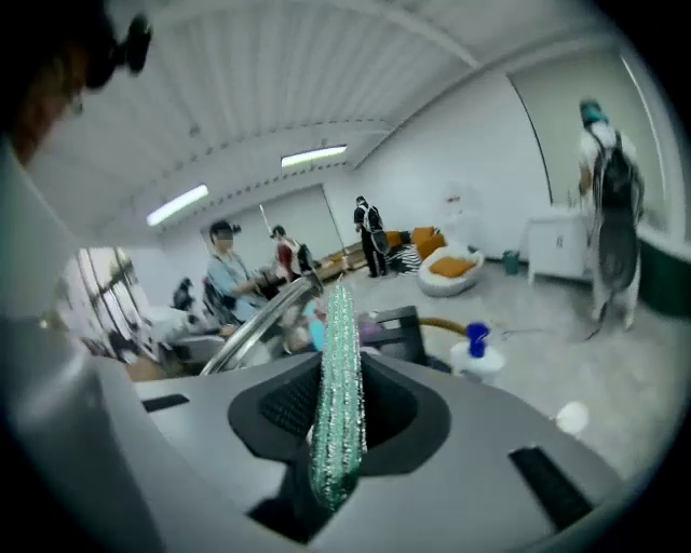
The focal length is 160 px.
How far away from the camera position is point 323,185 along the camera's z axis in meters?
4.145

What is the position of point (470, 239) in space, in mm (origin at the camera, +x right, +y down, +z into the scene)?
(1927, -544, 2134)

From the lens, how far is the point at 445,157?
2006 millimetres

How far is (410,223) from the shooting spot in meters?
3.351

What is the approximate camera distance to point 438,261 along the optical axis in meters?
2.136

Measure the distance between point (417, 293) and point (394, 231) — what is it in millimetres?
2034

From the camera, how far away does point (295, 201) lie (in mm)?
4083

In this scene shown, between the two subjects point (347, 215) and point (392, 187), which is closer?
point (392, 187)

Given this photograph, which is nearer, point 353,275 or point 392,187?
point 392,187

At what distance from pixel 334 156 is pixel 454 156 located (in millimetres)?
2720

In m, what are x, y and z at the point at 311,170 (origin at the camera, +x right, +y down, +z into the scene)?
(-0.924, -2.810, 3.900)

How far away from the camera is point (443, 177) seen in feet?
7.286

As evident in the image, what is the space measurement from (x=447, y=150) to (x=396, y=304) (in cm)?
251.5

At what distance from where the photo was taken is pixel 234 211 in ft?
11.665

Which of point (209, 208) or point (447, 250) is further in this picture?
point (209, 208)

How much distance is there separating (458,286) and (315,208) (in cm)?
390.8

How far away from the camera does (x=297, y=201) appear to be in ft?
13.444
